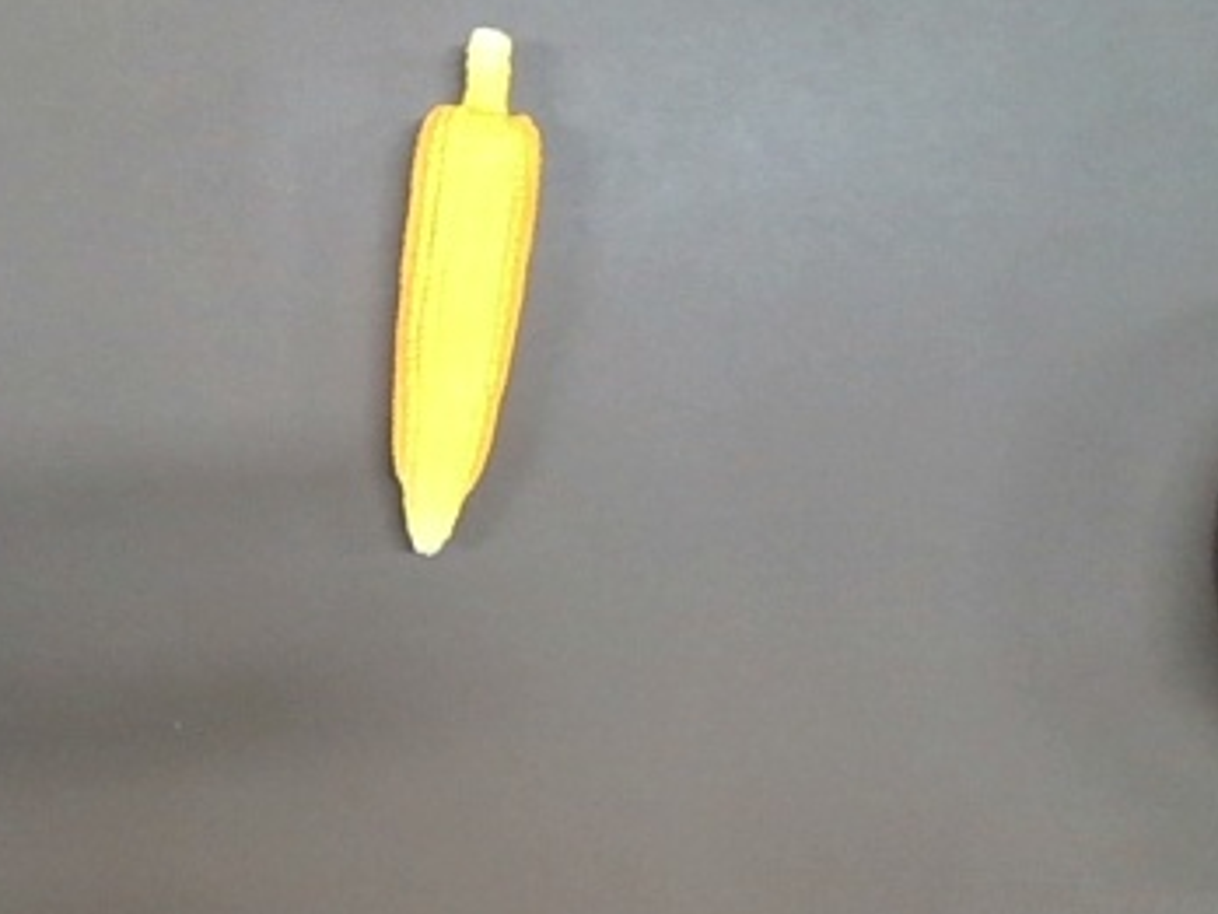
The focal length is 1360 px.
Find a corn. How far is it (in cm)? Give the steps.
Location: (474, 187)
Edge pixels: (427, 555), (495, 34)
Span in the image = sqrt((495 - 427)^2 + (555 - 34)^2) = 525 px
True span: about 21.4 cm
Depth = focal length * true span / span in the image = 1360 * 21.4 / 525 = 55.4 cm
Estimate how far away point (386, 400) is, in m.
0.587
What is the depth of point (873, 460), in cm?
59.1
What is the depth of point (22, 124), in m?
0.561
